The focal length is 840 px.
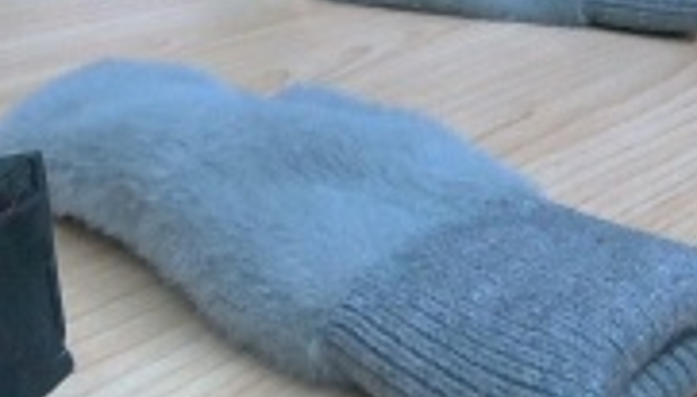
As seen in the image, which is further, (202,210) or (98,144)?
(98,144)

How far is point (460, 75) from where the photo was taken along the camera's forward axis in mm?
363

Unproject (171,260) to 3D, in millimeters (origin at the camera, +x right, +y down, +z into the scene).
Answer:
(-45, 15, 216)

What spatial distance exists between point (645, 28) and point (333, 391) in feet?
1.013

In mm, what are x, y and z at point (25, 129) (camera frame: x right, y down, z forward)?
(-100, -22, 261)

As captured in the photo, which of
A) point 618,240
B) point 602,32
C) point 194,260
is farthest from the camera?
point 602,32

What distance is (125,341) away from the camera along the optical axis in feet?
0.678

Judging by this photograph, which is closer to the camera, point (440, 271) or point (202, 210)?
point (440, 271)

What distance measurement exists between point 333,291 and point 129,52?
0.747 feet

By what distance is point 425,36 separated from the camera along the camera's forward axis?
0.405m

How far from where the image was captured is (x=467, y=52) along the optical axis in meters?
0.389

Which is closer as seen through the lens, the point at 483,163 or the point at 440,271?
the point at 440,271

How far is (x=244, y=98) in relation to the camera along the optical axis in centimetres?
26.0

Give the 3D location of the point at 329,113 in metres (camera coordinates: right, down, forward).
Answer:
(-0.005, -0.025, 0.248)

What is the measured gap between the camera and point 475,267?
0.593ft

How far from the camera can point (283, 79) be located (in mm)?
353

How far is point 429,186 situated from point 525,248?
0.142 ft

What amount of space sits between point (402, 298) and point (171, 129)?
9.5 centimetres

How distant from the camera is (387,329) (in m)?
0.175

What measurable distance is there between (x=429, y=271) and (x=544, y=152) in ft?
0.442

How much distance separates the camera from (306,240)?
0.201 metres

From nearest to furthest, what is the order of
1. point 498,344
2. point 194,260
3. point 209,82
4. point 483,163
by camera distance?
point 498,344 < point 194,260 < point 483,163 < point 209,82

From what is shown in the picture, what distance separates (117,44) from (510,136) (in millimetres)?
189
